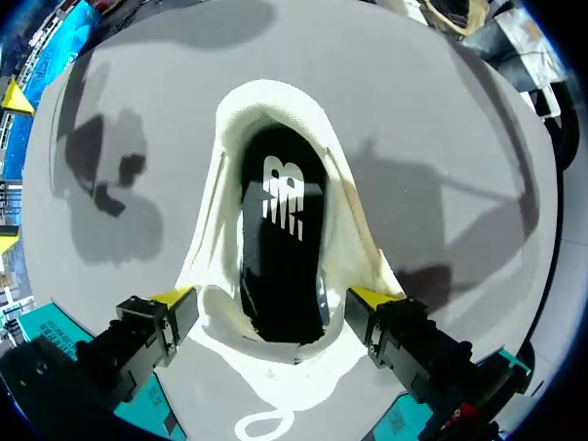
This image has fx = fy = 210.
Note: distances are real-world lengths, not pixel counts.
pixel (435, 242) distance from pixel (161, 157): 0.317 meters
nearer of pixel (138, 126) and pixel (259, 253): pixel (259, 253)
true distance pixel (138, 126) to pixel (259, 253): 0.213 meters
pixel (435, 242) depth estimate: 0.193 meters
